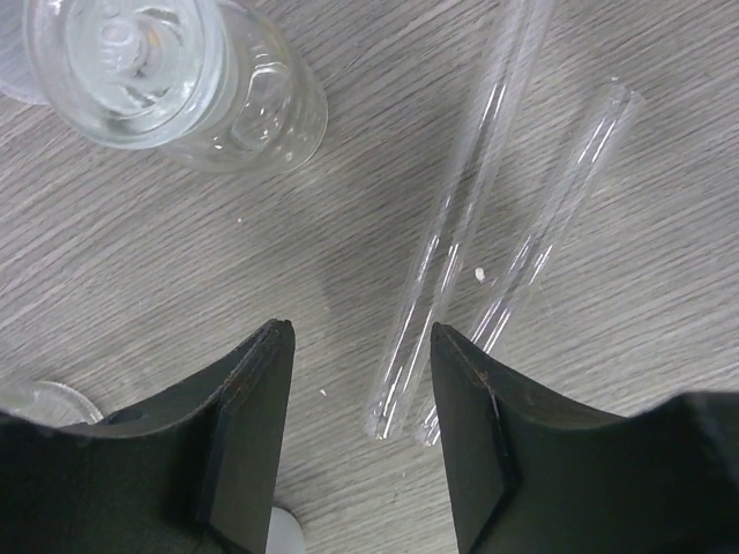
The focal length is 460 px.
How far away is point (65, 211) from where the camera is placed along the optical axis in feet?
0.61

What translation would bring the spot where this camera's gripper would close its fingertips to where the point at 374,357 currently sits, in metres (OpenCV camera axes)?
(0.005, 0.013, 0.035)

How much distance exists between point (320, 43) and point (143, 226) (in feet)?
0.33

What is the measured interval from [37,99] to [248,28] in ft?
0.41

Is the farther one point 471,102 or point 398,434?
point 398,434

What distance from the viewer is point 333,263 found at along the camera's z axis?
0.18 m

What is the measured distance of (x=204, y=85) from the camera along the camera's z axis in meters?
0.09

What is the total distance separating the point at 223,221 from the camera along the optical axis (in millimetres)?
180

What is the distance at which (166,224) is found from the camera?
183 millimetres

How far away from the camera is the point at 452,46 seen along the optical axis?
0.521 feet

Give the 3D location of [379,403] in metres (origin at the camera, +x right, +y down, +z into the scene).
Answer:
(0.004, 0.051, 0.188)

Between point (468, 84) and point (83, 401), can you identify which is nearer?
point (468, 84)

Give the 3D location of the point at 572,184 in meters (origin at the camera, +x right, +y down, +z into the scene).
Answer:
(0.073, -0.035, 0.163)

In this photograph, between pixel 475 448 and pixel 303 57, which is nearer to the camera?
pixel 475 448

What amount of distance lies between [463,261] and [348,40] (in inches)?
3.57

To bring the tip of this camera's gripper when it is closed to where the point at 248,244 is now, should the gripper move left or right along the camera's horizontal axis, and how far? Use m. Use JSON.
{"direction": "left", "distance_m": 0.045}

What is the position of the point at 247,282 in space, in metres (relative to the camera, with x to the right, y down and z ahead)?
(-0.050, 0.001, 0.184)

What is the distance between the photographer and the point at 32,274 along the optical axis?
193 millimetres

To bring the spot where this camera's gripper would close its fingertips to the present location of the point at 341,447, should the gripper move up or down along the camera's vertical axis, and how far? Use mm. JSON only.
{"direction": "down", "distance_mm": 54}

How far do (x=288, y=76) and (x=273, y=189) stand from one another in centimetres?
5.4

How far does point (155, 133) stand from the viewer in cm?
8.9

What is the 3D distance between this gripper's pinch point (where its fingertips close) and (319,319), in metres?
0.04

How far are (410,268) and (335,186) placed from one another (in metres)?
0.04

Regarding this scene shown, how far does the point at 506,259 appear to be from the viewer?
17.1cm

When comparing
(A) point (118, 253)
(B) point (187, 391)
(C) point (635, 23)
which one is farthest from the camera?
(A) point (118, 253)

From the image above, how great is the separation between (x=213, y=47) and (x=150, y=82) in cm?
1.4

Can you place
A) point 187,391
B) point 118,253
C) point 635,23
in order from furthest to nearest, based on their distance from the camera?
1. point 118,253
2. point 635,23
3. point 187,391
